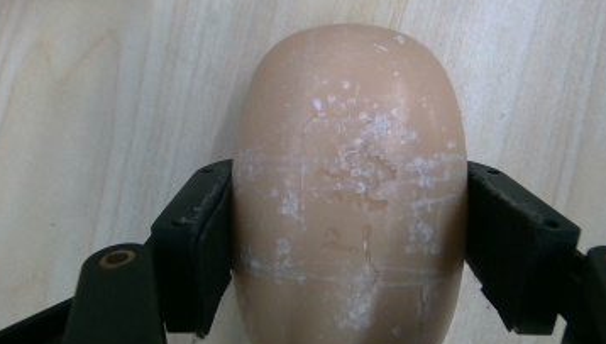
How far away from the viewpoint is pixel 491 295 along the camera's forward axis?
7.8 cm

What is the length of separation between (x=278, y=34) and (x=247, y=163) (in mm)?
56

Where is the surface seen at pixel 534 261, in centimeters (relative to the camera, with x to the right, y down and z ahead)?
(4.2, 1.6, 6.6)

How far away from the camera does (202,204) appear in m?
0.07

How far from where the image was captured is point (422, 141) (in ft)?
0.25

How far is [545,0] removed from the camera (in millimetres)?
114

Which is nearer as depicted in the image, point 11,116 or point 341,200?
point 341,200

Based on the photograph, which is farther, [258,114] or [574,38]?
[574,38]

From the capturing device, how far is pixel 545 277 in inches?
2.63

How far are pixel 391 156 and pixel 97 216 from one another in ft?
0.32

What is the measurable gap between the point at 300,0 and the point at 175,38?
42 mm

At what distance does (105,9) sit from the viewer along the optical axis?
11.6 cm

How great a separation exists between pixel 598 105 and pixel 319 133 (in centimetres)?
10.3

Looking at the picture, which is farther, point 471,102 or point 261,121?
point 471,102

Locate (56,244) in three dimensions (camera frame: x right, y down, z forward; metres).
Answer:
(-0.079, 0.023, 0.121)

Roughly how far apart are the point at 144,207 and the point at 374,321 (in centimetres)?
8.2

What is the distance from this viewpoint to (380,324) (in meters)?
0.07

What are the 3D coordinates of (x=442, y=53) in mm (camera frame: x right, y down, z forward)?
(45, -38, 115)

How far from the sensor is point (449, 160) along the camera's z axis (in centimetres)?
7.8

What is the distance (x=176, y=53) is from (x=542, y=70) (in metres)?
0.12

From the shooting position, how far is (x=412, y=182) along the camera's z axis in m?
0.07
